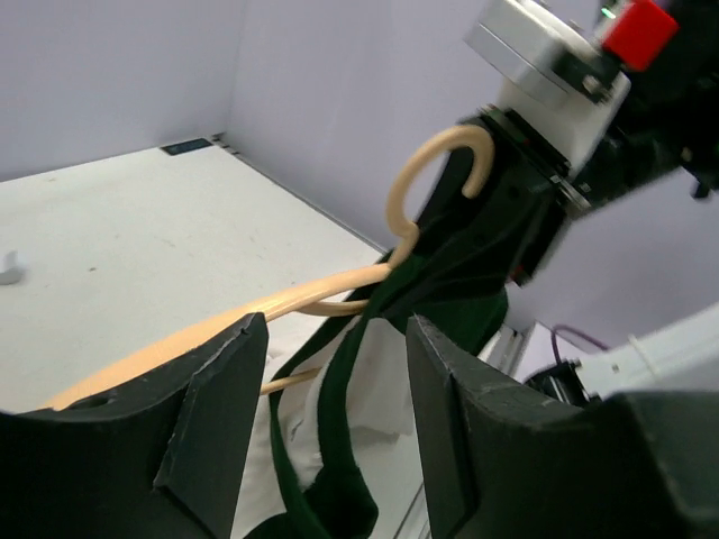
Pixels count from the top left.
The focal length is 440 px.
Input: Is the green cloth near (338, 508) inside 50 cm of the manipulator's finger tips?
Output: Yes
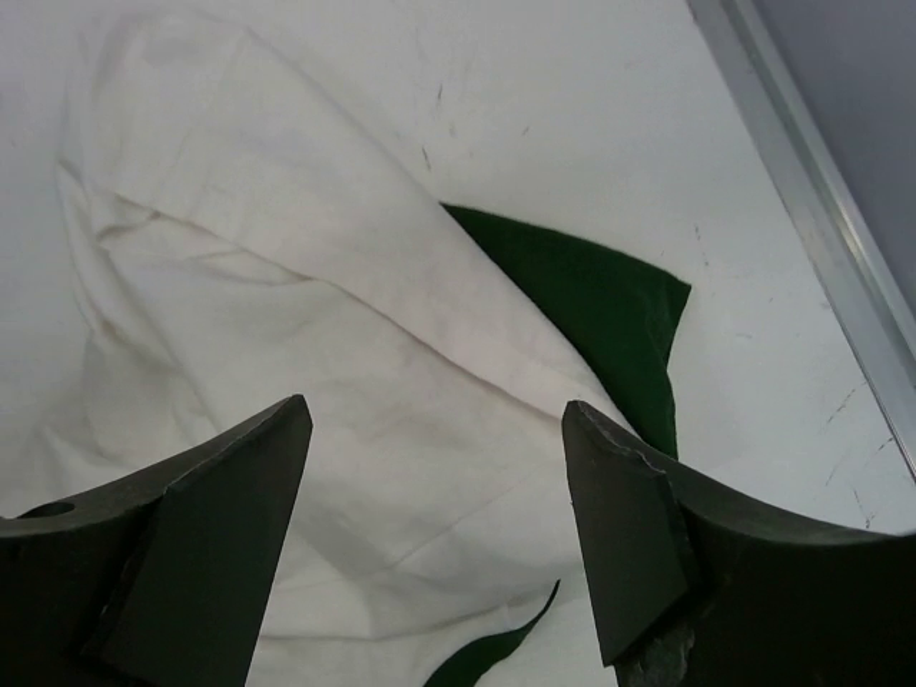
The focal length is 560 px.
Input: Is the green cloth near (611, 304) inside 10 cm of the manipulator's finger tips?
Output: No
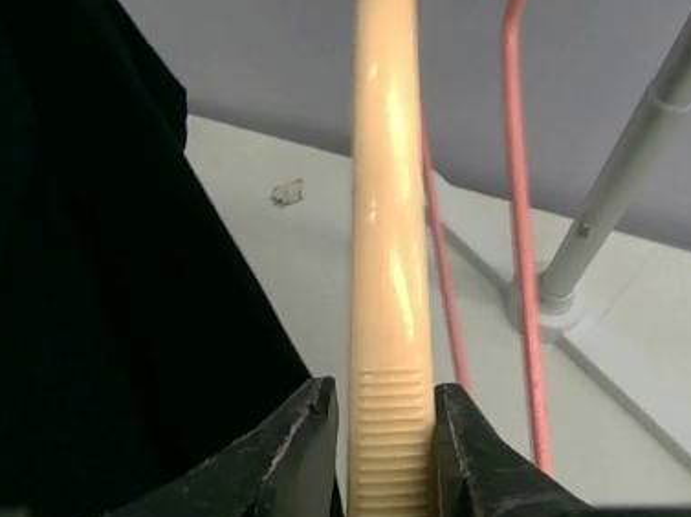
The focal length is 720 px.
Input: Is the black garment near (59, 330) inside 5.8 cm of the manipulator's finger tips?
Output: No
